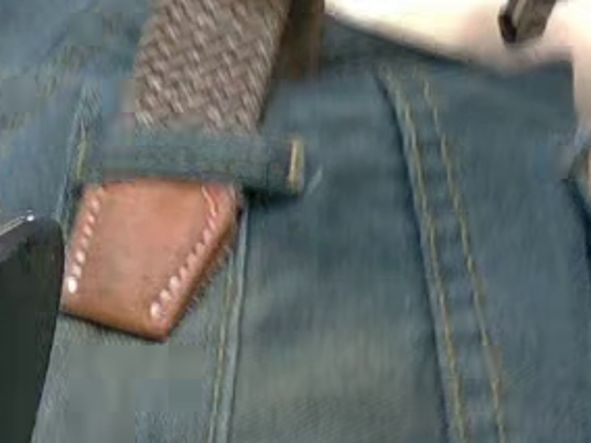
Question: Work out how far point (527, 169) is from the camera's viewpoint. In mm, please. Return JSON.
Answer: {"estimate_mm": 223}

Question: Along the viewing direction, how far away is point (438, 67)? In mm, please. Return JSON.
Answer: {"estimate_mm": 257}

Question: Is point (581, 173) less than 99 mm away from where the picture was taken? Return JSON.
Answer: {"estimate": false}

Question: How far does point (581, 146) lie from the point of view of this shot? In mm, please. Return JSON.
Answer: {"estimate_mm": 234}

